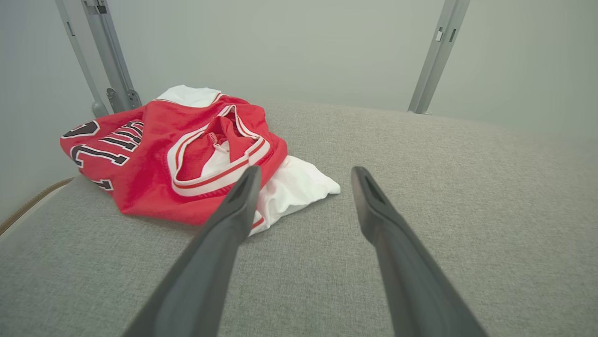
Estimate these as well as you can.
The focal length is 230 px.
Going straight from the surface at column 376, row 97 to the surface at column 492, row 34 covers 35.6cm.
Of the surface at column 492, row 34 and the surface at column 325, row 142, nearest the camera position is the surface at column 325, row 142.
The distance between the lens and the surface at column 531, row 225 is 21.1cm.
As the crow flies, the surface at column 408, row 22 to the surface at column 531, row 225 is 60.7cm.
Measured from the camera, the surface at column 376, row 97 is 75.3cm away.
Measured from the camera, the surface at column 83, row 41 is 55.1cm away.
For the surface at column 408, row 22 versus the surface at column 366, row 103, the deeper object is the surface at column 366, row 103.
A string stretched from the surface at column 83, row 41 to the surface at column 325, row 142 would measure 70.1cm.
